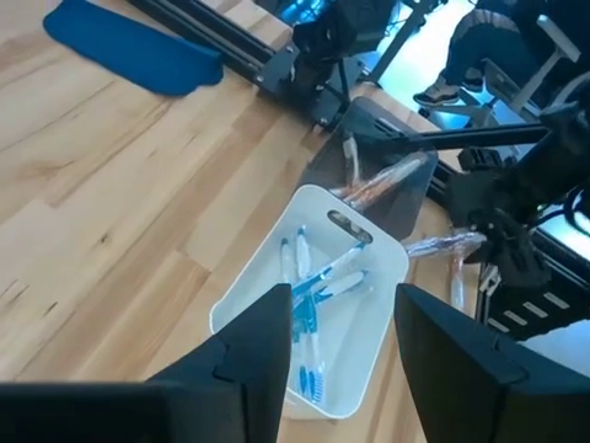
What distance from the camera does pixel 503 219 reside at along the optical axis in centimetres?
41.3

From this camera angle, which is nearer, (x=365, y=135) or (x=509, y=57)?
(x=365, y=135)

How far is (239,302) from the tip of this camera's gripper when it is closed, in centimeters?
30.6

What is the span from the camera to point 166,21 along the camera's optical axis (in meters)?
0.578

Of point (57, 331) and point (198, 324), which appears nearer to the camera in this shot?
point (57, 331)

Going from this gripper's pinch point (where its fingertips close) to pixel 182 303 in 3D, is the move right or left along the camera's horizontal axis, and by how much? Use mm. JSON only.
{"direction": "left", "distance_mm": 122}

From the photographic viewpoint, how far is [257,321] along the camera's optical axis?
0.259ft

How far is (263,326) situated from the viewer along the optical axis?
77mm

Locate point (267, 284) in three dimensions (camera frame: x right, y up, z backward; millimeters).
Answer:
(-29, -67, -421)

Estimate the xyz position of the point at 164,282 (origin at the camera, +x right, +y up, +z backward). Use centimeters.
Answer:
(-12.5, -5.9, -38.7)

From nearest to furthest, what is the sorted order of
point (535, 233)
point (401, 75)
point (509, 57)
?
point (535, 233) < point (509, 57) < point (401, 75)

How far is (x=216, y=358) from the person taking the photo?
0.211 feet

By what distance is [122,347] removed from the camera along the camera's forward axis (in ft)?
1.129

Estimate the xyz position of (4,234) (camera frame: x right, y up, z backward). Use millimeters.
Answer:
(-254, -11, -357)

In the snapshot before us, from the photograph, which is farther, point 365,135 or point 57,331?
point 365,135

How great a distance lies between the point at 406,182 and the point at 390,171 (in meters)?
0.027

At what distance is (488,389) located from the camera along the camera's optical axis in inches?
2.35

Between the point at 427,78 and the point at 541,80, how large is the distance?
0.772m

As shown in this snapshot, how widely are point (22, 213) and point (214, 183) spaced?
18.7cm

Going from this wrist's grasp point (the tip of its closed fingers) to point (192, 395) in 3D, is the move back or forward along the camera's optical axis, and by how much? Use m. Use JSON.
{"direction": "back", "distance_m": 0.071}

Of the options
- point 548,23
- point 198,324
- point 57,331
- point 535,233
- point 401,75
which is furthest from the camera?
point 401,75

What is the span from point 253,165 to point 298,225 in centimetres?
12.1

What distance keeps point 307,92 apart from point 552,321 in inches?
22.07

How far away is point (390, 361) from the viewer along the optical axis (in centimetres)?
43.3

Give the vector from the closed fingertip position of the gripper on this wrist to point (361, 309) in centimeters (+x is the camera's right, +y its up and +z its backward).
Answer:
(5.8, -7.6, -32.3)

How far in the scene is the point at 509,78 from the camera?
1893 millimetres

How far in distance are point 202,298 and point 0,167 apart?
226 millimetres
